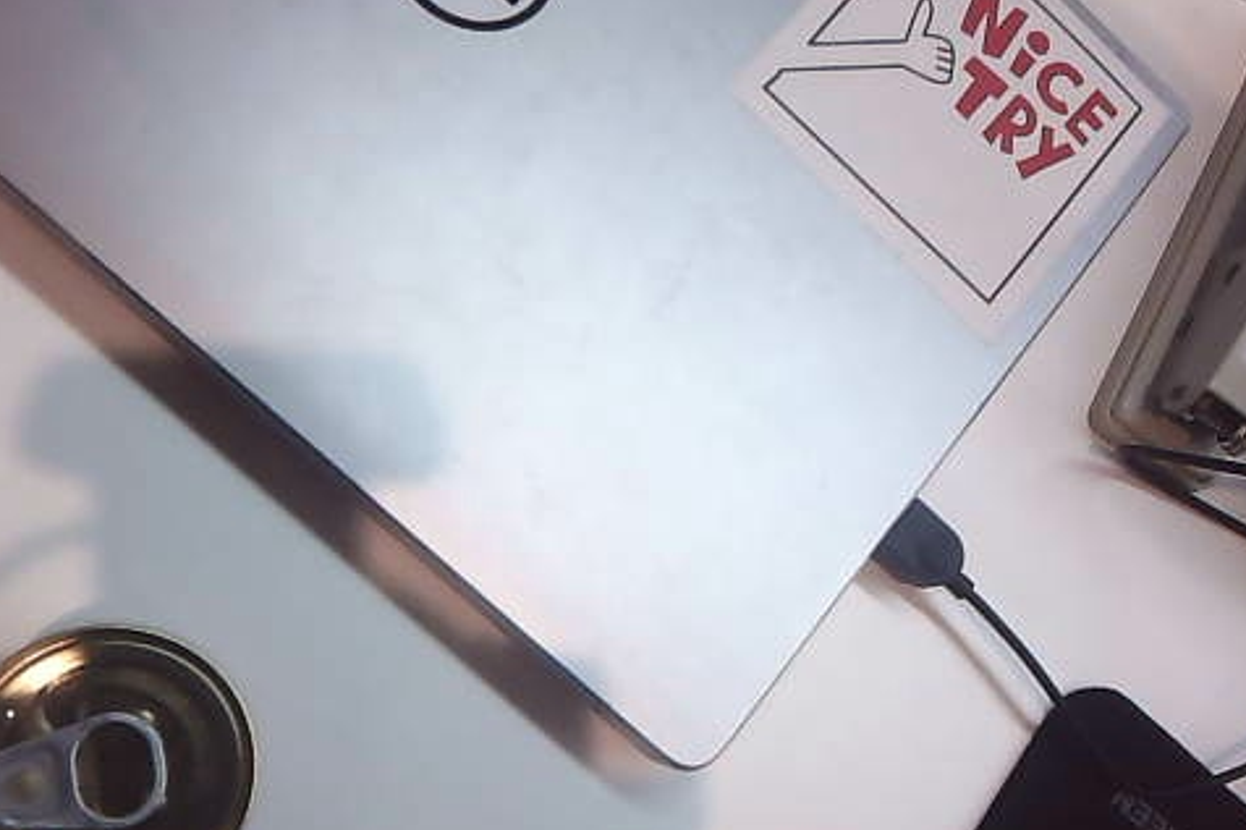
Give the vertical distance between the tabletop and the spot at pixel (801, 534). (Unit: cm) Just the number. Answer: 2.1
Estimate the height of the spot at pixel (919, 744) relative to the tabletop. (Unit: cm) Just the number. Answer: 0.0
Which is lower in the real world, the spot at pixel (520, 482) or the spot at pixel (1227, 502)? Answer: spot at pixel (1227, 502)
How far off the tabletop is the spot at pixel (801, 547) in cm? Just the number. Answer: 2.1
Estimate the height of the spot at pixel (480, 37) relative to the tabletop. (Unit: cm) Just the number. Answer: 2.1
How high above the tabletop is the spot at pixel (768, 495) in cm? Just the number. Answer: 2.1
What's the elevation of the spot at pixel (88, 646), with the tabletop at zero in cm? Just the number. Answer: 3.6
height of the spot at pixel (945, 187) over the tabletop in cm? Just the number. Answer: 2.1
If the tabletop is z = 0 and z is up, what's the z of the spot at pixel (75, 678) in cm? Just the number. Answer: 3.5
